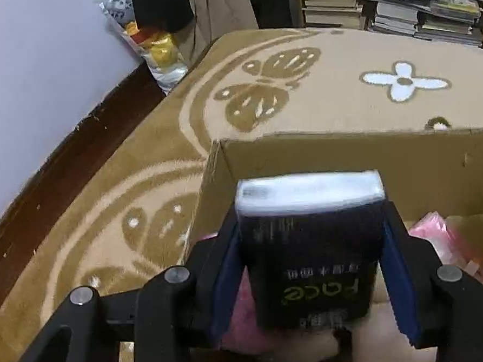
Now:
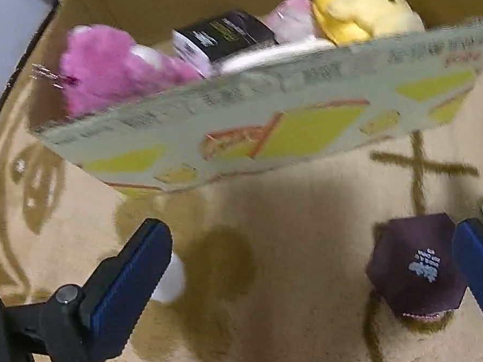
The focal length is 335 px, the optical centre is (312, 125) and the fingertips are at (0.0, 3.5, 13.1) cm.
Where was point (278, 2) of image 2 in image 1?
[417, 217]
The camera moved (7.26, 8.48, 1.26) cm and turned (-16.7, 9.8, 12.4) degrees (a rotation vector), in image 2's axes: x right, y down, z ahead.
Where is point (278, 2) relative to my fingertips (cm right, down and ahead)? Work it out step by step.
Same point in image 1: (417, 217)
Lens distortion: too large to triangulate
Estimated depth: about 26.6 cm
Right of the camera: about -2.8 cm
Down from the camera: about -10.3 cm
From the fingertips = (right, down, depth) - fingertips = (-2.8, -10.3, 26.6) - (0.0, 3.5, 13.1) = (-2.8, -13.8, 13.5) cm
Between the fingers? no
